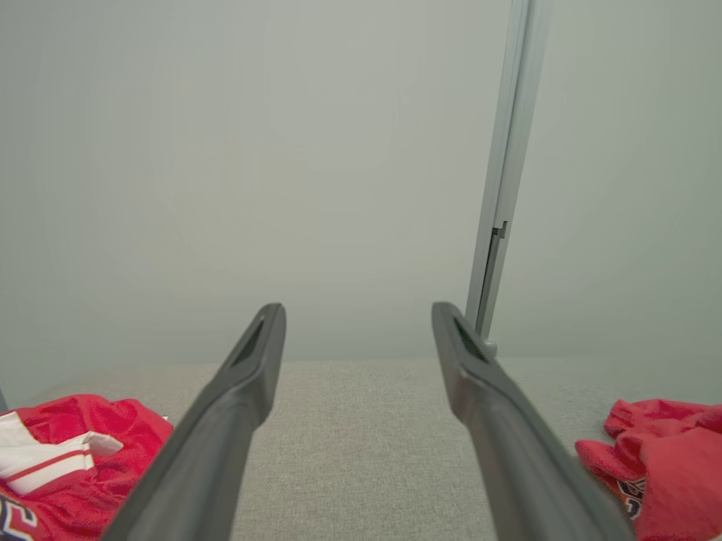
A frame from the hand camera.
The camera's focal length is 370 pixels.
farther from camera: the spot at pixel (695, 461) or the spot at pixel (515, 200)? The spot at pixel (515, 200).
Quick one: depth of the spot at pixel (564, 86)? About 25.0in.
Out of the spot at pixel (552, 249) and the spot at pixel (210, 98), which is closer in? The spot at pixel (210, 98).
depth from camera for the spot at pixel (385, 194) About 25.9in.
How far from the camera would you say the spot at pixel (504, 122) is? About 25.4in.
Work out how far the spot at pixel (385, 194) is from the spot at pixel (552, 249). About 14.2in.
